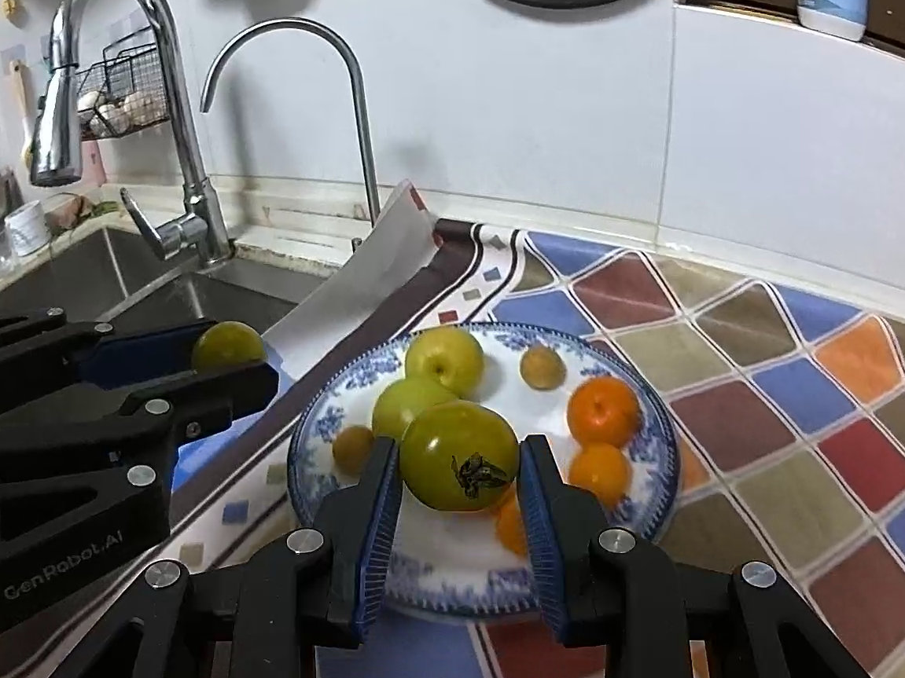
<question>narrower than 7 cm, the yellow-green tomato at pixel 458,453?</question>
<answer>Yes</answer>
